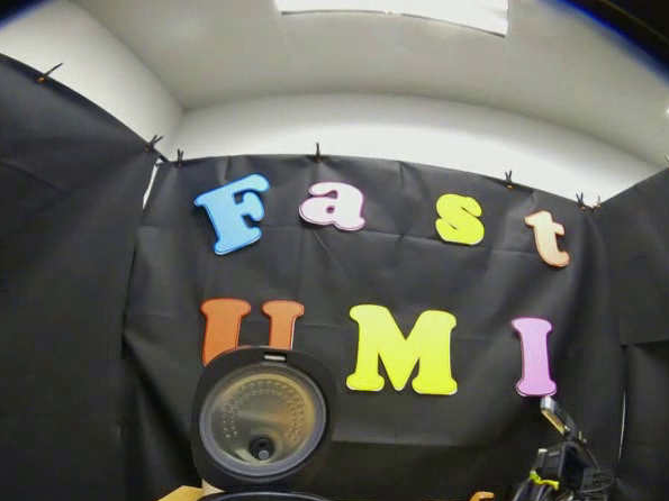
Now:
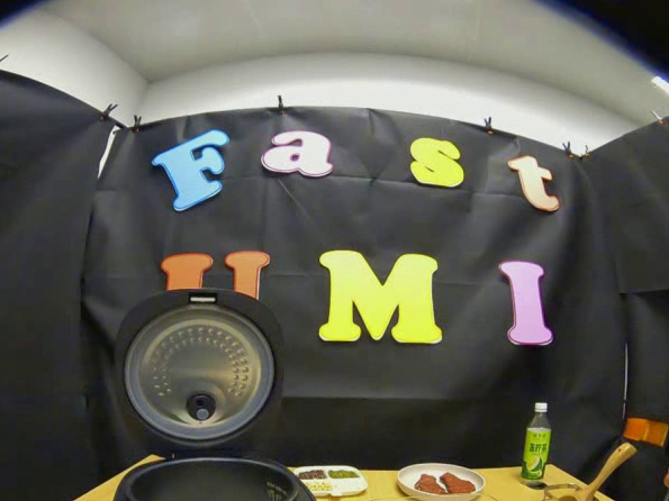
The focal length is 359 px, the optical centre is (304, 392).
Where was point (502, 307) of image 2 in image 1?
[512, 361]
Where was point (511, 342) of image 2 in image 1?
[518, 393]
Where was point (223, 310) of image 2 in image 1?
[289, 367]
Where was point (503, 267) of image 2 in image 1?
[515, 324]
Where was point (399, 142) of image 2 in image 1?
[426, 197]
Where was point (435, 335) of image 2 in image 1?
[451, 387]
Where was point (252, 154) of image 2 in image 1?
[290, 203]
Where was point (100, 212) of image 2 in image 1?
[143, 248]
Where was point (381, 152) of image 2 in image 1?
[410, 207]
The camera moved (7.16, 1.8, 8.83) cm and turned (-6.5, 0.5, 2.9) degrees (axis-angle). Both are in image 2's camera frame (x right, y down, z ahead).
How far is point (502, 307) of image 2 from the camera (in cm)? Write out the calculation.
Same point in image 1: (512, 361)
Lens distortion: too large to triangulate
Depth by eye ≈ 92.3 cm
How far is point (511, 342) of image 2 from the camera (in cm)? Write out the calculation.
Same point in image 1: (518, 393)
Lens distortion: too large to triangulate
Depth by eye ≈ 92.8 cm
